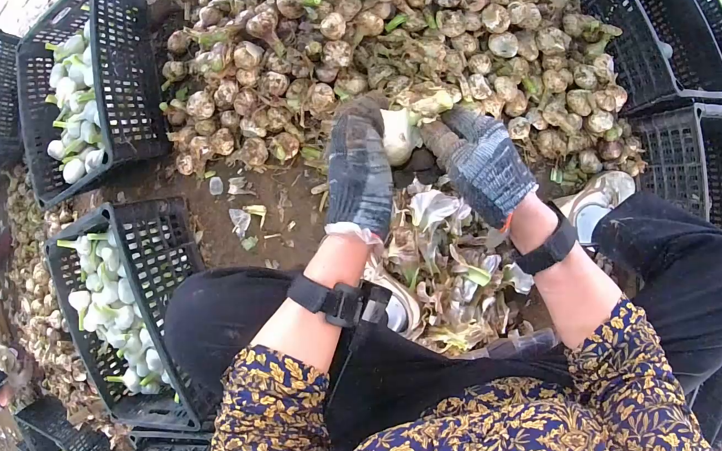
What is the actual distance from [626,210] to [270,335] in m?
0.543

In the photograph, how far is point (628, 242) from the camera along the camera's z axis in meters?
0.383

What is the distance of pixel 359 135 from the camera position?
25.6 cm

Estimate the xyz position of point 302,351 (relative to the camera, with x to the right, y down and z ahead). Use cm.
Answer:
(-4.9, 10.3, 26.4)

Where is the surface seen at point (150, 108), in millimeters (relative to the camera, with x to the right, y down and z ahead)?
(-478, -275, 631)

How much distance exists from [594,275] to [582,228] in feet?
1.103

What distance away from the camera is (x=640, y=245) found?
356mm

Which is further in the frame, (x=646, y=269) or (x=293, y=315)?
(x=646, y=269)

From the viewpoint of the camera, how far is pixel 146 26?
2.007 ft

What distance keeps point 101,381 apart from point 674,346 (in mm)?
1046

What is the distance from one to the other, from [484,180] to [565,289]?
0.119 m

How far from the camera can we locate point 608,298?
227 mm

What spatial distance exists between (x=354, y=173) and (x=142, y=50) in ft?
2.324

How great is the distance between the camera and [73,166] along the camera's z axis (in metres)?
0.549

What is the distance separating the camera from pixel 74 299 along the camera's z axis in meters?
0.535

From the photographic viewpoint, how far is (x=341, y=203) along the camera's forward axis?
27.5 cm

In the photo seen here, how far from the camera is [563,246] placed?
23.7cm

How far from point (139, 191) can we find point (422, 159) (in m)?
0.730

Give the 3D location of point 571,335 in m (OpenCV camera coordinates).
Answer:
(0.191, 0.097, 0.253)
